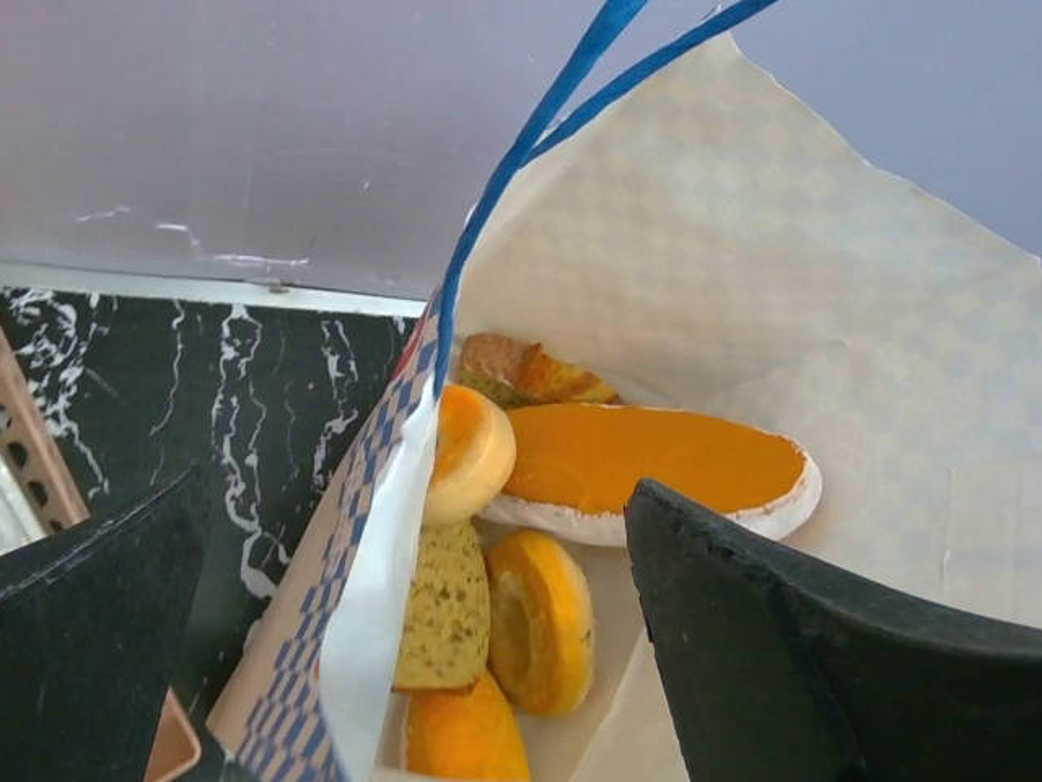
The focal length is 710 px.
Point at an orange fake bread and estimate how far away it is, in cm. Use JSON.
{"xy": [463, 740], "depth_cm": 34.6}
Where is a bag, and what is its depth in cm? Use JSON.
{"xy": [692, 245], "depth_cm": 30.3}
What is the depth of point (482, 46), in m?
0.313
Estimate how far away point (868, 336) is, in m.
0.307
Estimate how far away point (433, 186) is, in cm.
39.8
